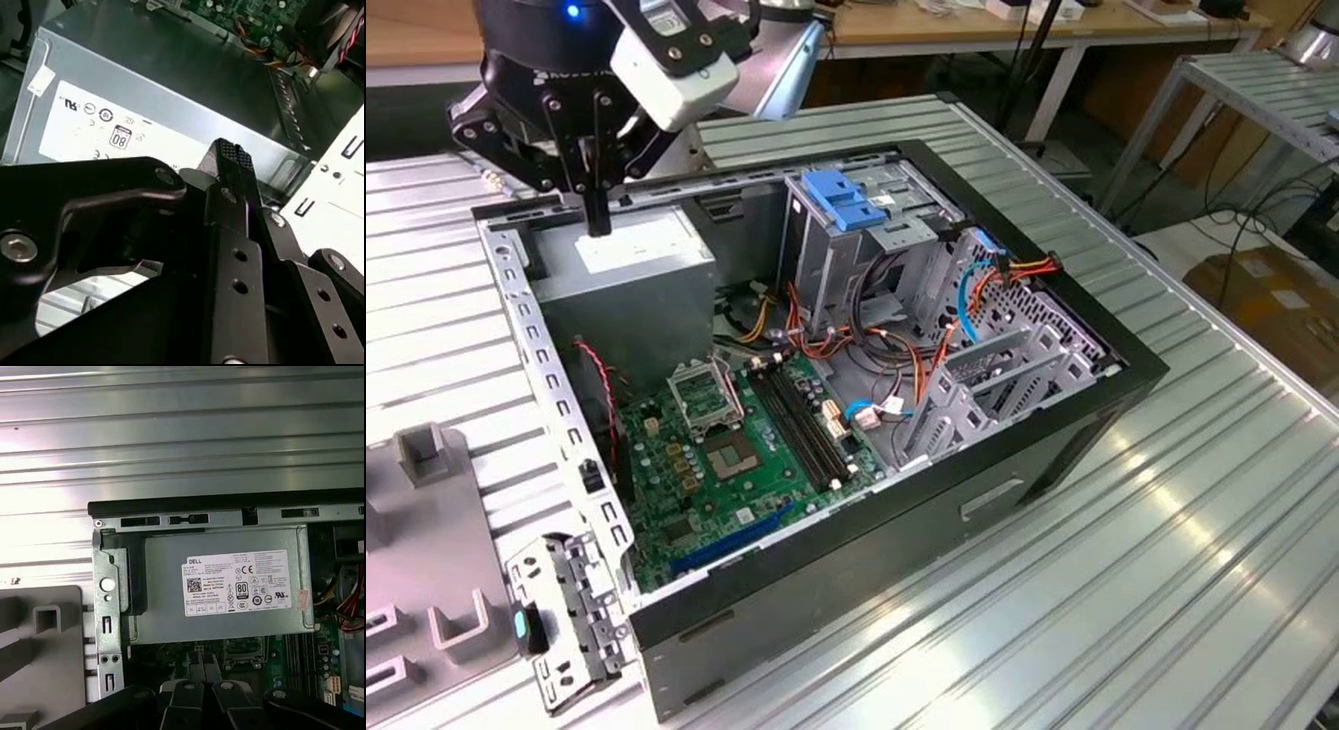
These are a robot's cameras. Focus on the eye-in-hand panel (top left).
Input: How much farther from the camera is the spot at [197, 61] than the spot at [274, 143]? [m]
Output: 0.043 metres
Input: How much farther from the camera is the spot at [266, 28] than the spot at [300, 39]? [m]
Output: 0.082 metres
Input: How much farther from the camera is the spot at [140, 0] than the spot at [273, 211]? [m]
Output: 0.159 metres
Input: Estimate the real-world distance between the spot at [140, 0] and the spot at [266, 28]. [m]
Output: 0.093 metres
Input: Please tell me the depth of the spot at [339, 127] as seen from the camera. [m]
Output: 0.190 metres
